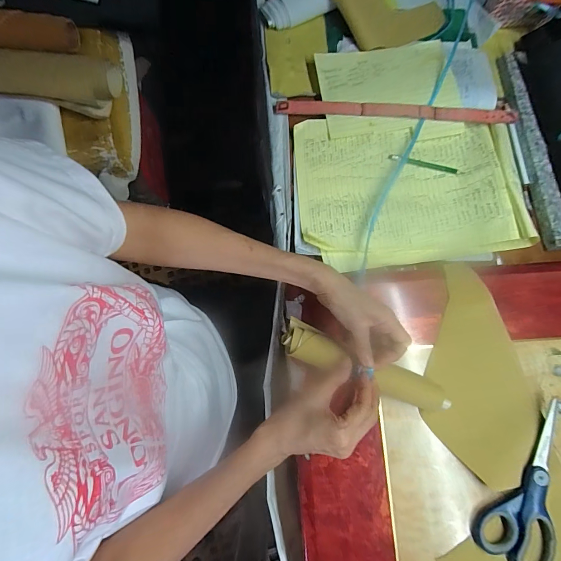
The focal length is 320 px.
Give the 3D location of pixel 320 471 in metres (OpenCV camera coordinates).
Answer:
(0.047, 0.228, 0.386)

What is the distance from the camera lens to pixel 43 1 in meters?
0.546

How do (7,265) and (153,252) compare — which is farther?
(153,252)

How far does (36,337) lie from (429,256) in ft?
1.532

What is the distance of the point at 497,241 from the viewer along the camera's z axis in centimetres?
47.7

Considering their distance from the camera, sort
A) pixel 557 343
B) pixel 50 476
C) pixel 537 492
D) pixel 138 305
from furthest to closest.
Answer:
pixel 557 343 > pixel 537 492 > pixel 138 305 > pixel 50 476

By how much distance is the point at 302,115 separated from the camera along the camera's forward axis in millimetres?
506

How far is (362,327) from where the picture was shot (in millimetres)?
342

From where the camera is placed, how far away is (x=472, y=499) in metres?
0.379

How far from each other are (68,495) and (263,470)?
18.9cm

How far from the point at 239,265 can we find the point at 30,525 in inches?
10.11

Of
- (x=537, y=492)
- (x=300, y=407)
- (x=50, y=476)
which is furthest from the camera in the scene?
(x=537, y=492)

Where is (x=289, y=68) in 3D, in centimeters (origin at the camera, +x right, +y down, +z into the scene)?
(1.4, -34.6, 52.8)

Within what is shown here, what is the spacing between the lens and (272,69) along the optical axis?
1.734 ft

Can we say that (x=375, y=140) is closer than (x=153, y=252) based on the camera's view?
No

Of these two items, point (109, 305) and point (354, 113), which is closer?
point (109, 305)

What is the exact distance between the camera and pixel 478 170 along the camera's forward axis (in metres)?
0.510

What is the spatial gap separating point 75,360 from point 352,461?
0.324m

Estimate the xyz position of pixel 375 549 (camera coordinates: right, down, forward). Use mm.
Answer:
(108, 306, 368)

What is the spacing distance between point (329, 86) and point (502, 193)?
1.020 ft

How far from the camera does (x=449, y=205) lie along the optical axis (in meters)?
0.504

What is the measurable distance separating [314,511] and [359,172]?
46.0cm

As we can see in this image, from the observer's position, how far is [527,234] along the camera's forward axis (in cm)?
46.1
